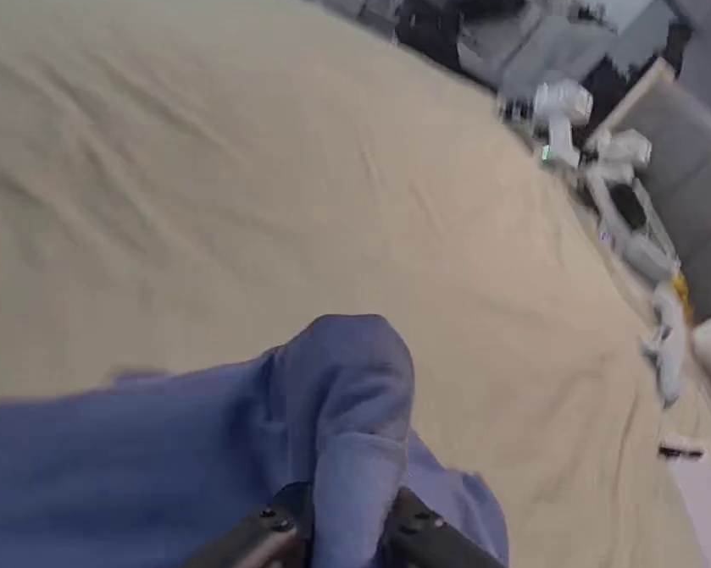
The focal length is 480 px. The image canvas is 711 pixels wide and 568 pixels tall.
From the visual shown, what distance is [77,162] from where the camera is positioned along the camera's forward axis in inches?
10.96

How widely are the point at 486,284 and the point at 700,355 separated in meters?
0.581

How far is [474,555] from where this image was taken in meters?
0.078

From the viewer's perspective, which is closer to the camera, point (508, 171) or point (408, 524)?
point (408, 524)

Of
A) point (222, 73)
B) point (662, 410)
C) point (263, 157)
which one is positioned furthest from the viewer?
point (662, 410)

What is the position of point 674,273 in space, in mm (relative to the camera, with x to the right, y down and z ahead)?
(623, -21, 809)

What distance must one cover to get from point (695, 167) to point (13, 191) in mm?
1270

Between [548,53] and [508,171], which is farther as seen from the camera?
[548,53]

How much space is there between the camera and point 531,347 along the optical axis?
16.93 inches

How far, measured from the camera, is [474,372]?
0.357m

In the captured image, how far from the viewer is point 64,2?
0.403m

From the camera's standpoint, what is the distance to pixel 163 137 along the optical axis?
1.127 ft

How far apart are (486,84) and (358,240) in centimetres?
264.0

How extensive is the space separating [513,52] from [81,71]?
372.1 cm

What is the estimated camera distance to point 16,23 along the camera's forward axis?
0.337 metres

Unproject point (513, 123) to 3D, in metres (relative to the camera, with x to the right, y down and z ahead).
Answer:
(0.368, -0.377, 1.046)

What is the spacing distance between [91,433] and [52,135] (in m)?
0.225

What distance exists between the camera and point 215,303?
0.888ft

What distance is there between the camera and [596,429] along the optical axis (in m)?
0.401

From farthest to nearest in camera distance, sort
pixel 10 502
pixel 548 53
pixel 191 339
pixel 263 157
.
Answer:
pixel 548 53 > pixel 263 157 > pixel 191 339 > pixel 10 502

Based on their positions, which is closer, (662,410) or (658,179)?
(662,410)

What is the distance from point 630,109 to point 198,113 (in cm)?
123.9

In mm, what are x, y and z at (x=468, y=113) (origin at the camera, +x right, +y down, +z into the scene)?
(220, -334, 888)
